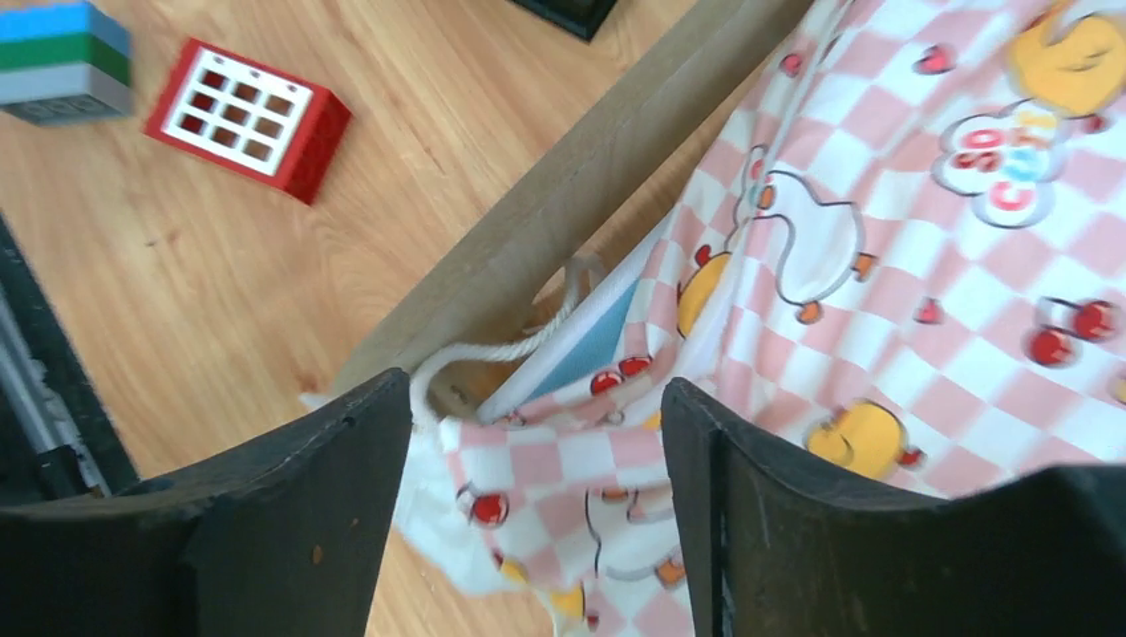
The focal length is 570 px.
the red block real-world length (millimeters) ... 100
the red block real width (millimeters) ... 62
